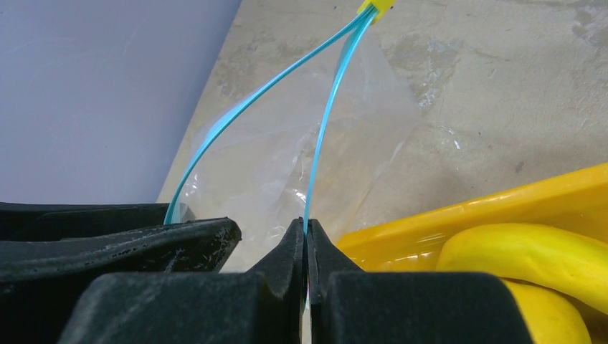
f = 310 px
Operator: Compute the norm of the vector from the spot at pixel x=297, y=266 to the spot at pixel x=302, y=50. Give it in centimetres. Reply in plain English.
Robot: approx 39.2 cm
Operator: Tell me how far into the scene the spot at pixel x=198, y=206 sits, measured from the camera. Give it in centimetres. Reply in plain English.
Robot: 46.0 cm from the camera.
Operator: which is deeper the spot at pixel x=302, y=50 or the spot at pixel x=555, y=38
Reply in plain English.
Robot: The spot at pixel x=302, y=50, by depth.
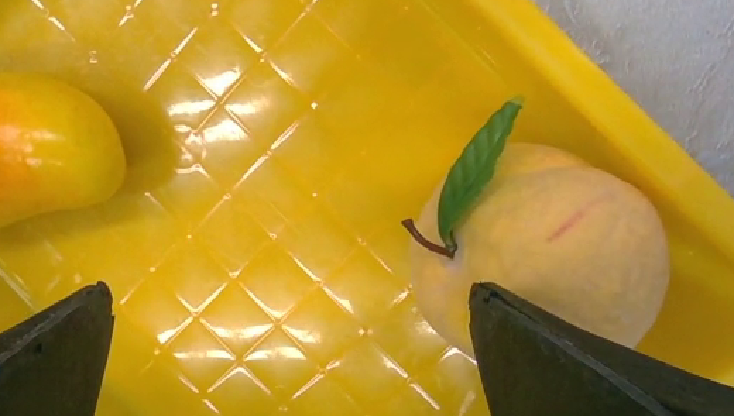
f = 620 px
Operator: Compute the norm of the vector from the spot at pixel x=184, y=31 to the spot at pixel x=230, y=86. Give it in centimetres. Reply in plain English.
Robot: approx 3.0 cm
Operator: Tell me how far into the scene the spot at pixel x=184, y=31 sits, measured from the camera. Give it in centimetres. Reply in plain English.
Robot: 24.4 cm from the camera.
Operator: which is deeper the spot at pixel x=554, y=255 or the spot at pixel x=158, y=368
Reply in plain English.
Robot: The spot at pixel x=158, y=368, by depth.
